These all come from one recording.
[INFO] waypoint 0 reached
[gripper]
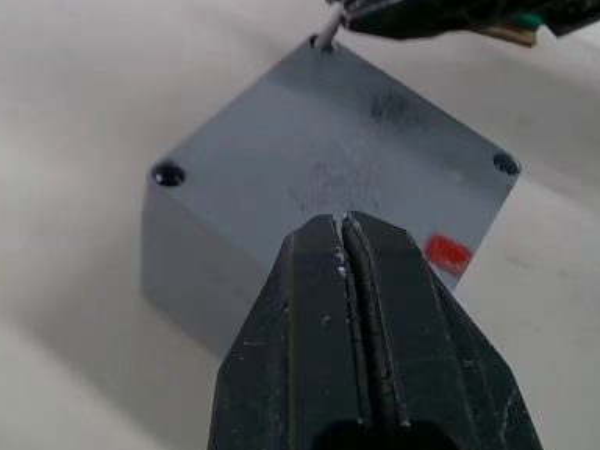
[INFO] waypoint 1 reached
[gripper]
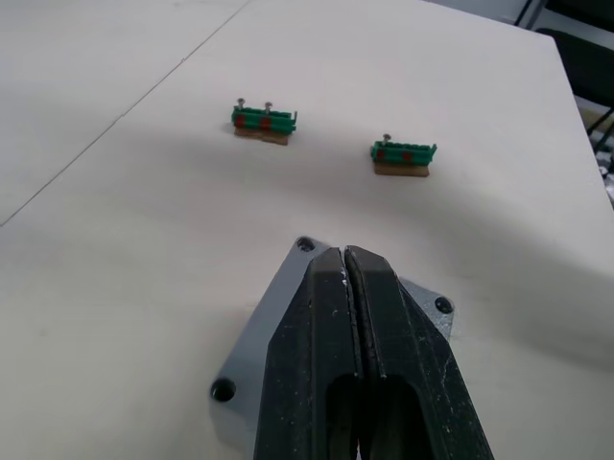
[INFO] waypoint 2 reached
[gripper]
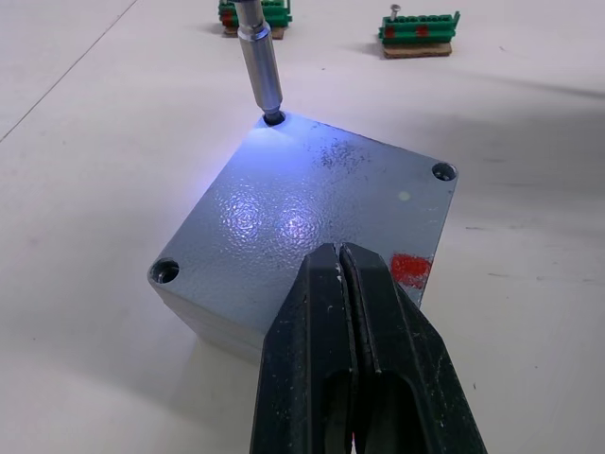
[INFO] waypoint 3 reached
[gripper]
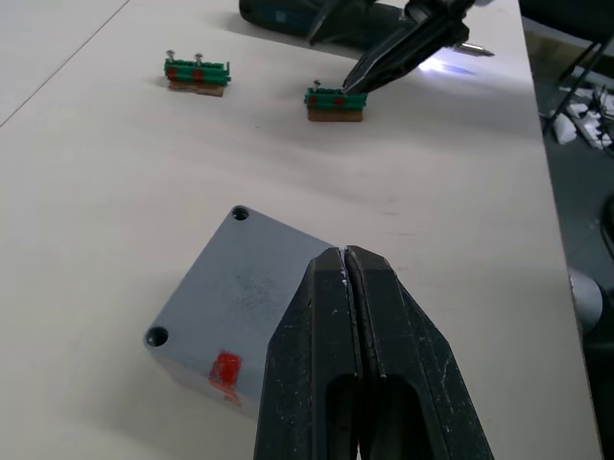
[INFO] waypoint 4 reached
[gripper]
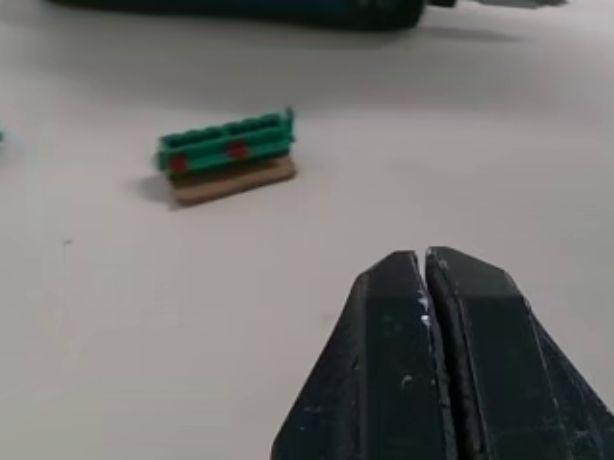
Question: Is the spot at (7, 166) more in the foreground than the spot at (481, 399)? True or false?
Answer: False

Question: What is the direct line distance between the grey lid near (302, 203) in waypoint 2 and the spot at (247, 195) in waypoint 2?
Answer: 0.7 in

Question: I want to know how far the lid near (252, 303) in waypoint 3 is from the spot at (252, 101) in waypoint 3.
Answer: 7.9 in

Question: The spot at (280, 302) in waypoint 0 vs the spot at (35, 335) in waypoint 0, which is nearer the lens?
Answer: The spot at (280, 302) in waypoint 0

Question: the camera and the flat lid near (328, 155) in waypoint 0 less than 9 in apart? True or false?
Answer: True

